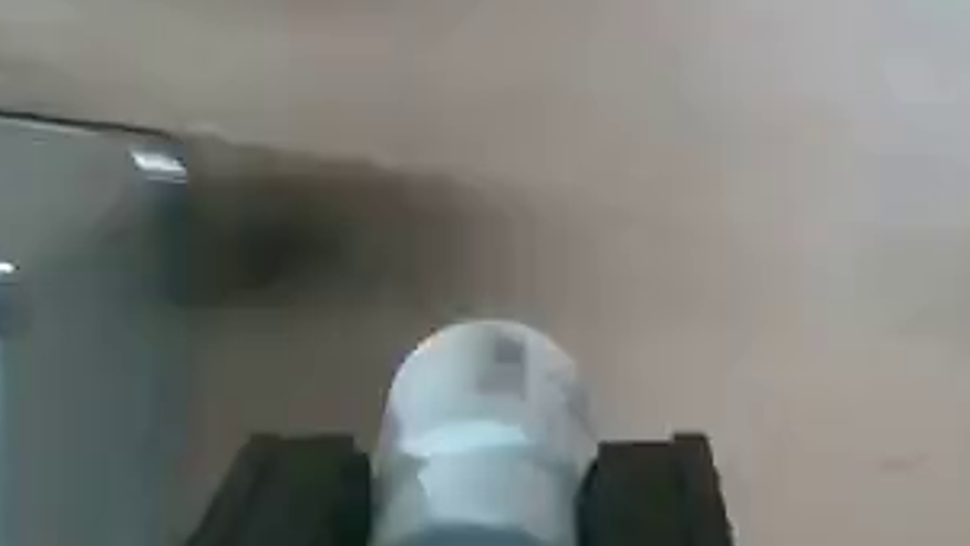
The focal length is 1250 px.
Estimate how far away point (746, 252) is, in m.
0.323
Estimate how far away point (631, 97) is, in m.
0.318
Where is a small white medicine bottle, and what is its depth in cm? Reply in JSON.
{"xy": [489, 412], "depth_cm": 13.6}
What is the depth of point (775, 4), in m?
0.313
